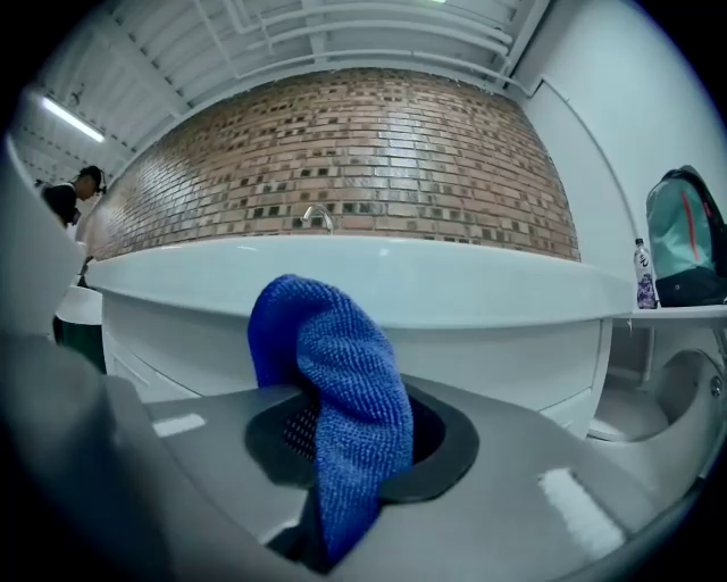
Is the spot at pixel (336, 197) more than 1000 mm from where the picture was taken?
no
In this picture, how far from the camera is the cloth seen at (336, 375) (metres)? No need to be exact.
The camera is 0.06 m from the cloth seen at (336, 375).
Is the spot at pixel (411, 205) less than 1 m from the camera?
yes
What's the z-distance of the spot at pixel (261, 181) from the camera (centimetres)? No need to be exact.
About 65 cm.
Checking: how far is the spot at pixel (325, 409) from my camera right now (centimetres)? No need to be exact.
I'd estimate 6 cm.
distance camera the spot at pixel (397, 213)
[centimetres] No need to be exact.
Close to 63 cm.
